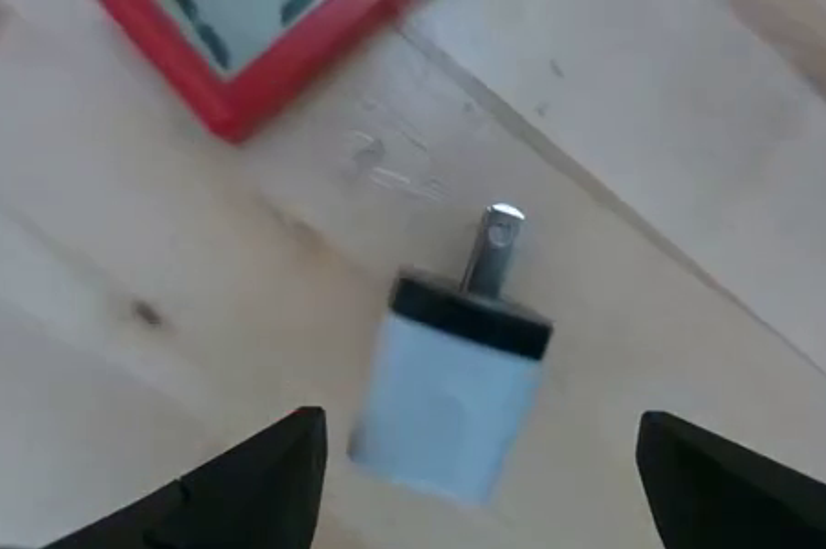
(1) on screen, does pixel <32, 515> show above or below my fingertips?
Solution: below
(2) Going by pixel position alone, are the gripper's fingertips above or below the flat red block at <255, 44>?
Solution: below
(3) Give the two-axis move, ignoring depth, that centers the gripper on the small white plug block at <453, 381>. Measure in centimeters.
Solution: 0.7 centimeters to the left, 1.7 centimeters up
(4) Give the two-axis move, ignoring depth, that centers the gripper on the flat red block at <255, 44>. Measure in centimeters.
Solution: 4.0 centimeters to the left, 6.6 centimeters up
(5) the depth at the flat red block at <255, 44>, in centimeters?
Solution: 9.9 centimeters
